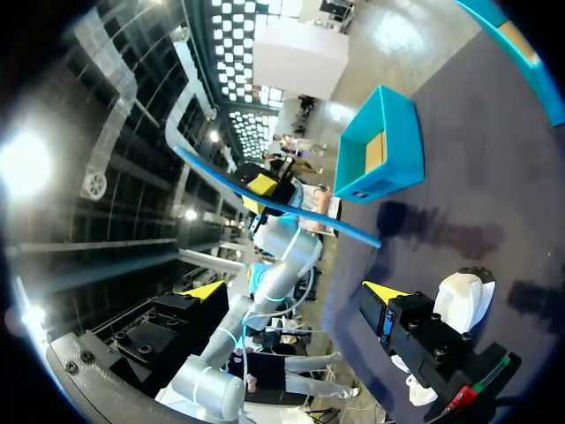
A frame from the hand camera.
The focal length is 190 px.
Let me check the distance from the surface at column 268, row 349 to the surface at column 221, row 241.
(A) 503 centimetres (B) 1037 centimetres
A

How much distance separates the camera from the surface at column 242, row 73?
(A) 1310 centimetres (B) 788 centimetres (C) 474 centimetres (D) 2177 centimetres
C

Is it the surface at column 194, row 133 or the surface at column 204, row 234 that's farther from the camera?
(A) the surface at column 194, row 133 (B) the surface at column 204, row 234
B

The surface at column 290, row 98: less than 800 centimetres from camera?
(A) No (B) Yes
B

